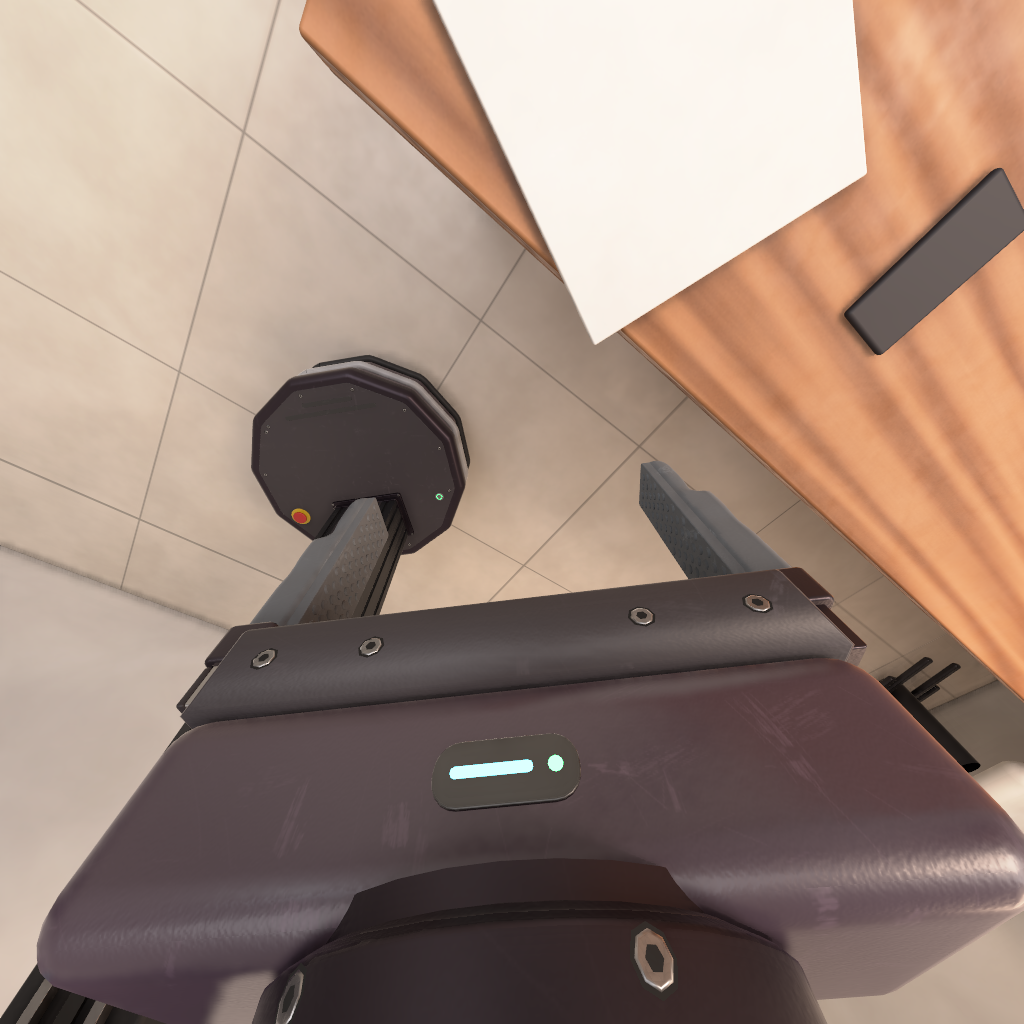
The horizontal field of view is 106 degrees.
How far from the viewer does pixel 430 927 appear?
33 millimetres

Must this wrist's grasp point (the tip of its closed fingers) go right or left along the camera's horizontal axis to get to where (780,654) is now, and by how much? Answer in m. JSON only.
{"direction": "right", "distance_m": 0.043}

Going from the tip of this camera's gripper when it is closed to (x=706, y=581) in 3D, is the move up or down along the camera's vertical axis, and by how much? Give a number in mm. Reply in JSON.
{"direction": "down", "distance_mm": 19}

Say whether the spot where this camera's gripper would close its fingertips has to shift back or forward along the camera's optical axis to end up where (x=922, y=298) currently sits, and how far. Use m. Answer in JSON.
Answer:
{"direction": "forward", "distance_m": 0.158}

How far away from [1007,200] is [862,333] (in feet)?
0.37

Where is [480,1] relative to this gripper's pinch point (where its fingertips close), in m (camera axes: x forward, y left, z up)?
(0.067, 0.018, 0.304)

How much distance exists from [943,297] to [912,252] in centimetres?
5.4

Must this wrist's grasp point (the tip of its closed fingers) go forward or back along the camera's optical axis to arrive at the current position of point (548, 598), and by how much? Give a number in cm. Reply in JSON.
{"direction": "back", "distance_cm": 8.7}

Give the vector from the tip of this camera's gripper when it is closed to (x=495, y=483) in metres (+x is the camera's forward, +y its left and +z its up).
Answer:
(1.095, 0.053, 0.089)

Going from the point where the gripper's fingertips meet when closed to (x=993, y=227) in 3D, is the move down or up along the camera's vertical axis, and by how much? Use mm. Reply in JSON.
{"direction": "up", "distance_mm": 216}

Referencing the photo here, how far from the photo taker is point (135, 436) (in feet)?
3.76

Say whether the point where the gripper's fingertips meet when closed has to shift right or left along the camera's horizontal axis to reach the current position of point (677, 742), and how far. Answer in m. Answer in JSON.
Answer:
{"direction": "right", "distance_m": 0.023}

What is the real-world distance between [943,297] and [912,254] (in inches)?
2.08

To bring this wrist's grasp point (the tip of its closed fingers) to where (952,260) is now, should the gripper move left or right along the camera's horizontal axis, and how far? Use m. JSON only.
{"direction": "right", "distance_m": 0.357}

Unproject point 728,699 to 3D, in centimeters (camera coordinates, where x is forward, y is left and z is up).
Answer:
(5.3, -3.0, -2.6)

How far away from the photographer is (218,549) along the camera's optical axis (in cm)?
138.0

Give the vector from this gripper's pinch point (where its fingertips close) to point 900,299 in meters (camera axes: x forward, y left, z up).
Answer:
(0.158, -0.329, 0.175)

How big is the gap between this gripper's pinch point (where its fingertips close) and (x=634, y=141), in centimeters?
28.7

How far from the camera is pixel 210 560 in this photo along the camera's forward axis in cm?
140.6

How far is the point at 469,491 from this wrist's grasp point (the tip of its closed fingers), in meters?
1.12
